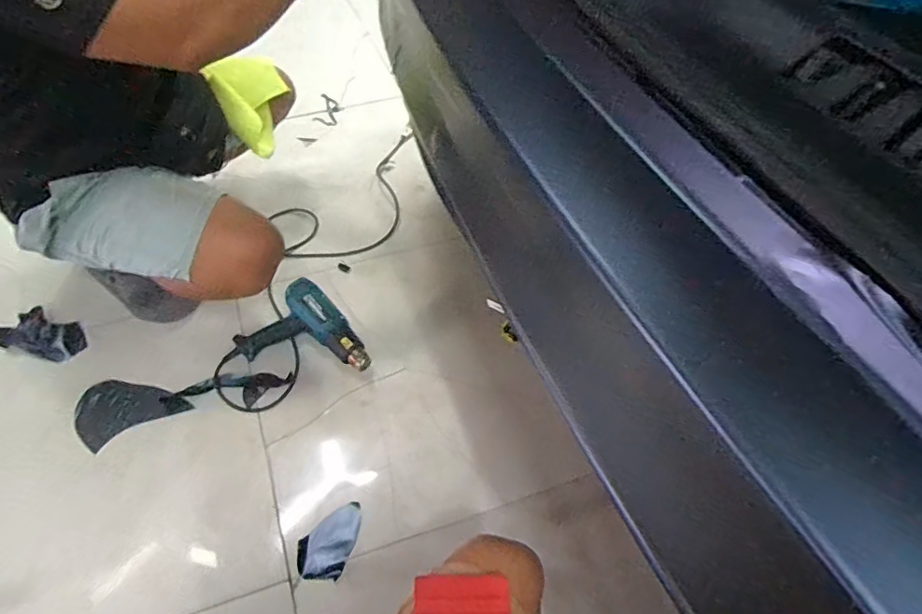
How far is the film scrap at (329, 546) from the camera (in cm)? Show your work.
Edges: (353, 501), (316, 580)
Real size: about 14.5 cm
Size in the image = sqrt((353 - 316)^2 + (580 - 501)^2) = 87 px
Focal length: about 520 px
Depth = focal length * real size / size in the image = 520 * 14.5 / 87 = 86.7 cm
